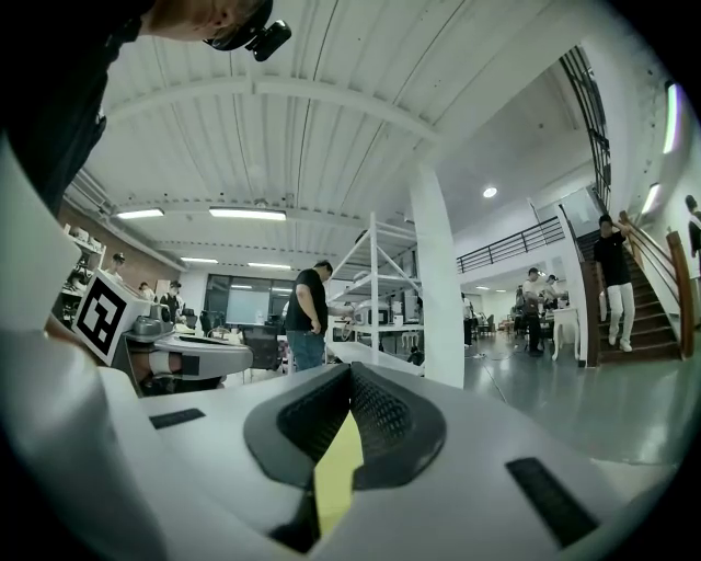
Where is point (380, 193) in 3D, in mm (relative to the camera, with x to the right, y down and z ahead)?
(432, -1314, 2268)

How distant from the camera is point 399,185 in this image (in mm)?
1903

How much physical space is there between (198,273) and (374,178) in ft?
18.634

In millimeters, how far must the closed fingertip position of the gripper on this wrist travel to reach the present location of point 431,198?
1678

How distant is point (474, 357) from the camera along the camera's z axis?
259.6cm

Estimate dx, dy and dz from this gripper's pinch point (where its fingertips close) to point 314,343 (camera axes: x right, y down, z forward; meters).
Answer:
(-0.346, 0.543, 1.417)

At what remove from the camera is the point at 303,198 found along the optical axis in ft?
7.808

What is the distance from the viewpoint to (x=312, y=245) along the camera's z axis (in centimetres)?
408.9

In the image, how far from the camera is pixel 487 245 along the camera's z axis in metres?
5.179

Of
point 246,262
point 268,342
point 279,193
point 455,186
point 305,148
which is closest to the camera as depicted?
point 305,148

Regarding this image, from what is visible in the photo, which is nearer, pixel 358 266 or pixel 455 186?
pixel 358 266

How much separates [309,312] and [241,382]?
6.675 feet

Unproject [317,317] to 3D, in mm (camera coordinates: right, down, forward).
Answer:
(-312, 322, 1465)

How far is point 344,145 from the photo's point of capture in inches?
59.52

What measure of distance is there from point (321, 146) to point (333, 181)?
1.828 ft

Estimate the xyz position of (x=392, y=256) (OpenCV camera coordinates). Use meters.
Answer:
(0.517, -0.313, 2.033)

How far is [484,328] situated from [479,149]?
560.6 cm

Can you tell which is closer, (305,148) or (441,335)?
(441,335)

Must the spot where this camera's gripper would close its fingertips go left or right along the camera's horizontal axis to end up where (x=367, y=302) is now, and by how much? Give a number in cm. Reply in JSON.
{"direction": "right", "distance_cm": 15.9}

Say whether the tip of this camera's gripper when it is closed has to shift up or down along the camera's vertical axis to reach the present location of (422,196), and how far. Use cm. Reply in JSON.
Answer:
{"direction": "up", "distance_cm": 86.4}

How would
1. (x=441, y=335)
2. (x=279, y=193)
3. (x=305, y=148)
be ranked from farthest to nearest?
(x=279, y=193) > (x=305, y=148) > (x=441, y=335)

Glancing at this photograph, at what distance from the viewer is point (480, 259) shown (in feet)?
17.672

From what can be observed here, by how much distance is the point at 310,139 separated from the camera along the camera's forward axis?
56.08 inches

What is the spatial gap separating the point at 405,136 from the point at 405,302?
6.400 metres

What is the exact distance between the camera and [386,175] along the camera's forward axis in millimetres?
1936

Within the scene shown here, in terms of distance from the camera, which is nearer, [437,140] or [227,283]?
[437,140]

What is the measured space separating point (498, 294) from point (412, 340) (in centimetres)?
391.0
